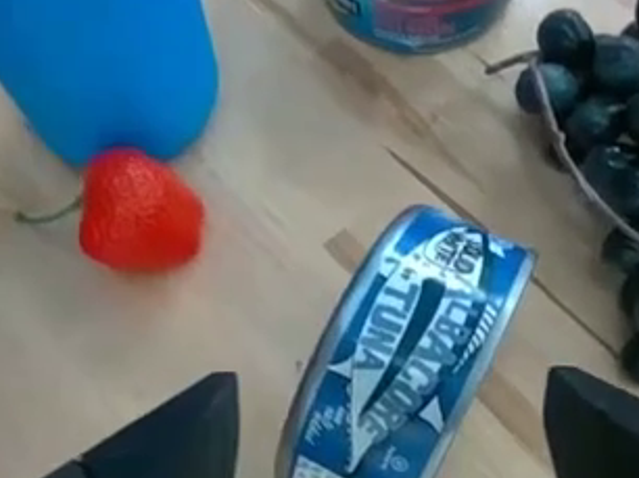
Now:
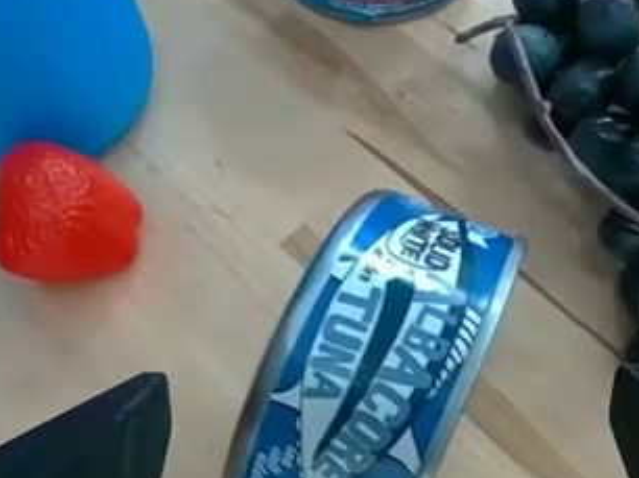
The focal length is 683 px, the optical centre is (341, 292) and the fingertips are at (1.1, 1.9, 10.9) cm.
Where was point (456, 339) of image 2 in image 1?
[476, 328]
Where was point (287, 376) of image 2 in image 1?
[341, 351]
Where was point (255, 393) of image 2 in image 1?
[313, 364]
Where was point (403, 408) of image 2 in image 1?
[432, 380]
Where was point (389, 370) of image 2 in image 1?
[422, 349]
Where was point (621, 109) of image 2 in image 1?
[629, 140]
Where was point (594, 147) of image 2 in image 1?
[602, 173]
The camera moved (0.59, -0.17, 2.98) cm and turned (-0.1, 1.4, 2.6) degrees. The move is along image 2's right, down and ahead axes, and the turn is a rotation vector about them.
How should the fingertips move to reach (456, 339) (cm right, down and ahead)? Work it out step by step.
Same point in image 1: (476, 328)
Lens distortion: small
Without the rotation = (476, 328) rotated by (0.1, -1.4, -2.6) degrees = (460, 321)
Parallax in y = 321 - 339 = -18 px
Pixels from centre = 321 - 292 = 29 px
Depth = (focal length * move down - pixels from centre * move ahead) / parallax = (683 * (-0.17) - 29 * 2.98) / (-18) = (-116.11 - 86.42) / (-18) = -202.53 / (-18) = 11.3 cm
Right of the camera = (x - centre x) * depth / focal length = (456 - 341) * 11.3 / 683 = 1.9 cm
Down from the camera = (y - centre y) * depth / focal length = (339 - 292) * 11.3 / 683 = 0.8 cm
Offset = (right, down, depth) - fingertips = (1.9, 0.8, 11.3) - (1.1, 1.9, 10.9) = (0.8, -1.1, 0.4) cm
Between the fingers? maybe
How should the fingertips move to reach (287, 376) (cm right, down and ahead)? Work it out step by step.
Same point in image 1: (341, 351)
Lens distortion: small
Without the rotation = (341, 351) rotated by (0.1, -1.4, -2.6) degrees = (327, 350)
Parallax in x = 327 - 287 = 40 px
Pixels from centre = 327 - 341 = -14 px
Depth = (focal length * move right - pixels from centre * move ahead) / parallax = (683 * 0.59 - (-14) * 2.98) / 40 = (402.97 - (-41.72)) / 40 = 444.69 / 40 = 11.1 cm
Right of the camera = (x - centre x) * depth / focal length = (287 - 341) * 11.1 / 683 = -0.9 cm
Down from the camera = (y - centre y) * depth / focal length = (376 - 292) * 11.1 / 683 = 1.4 cm
Offset = (right, down, depth) - fingertips = (-0.9, 1.4, 11.1) - (1.1, 1.9, 10.9) = (-2.0, -0.5, 0.2) cm
Between the fingers? yes
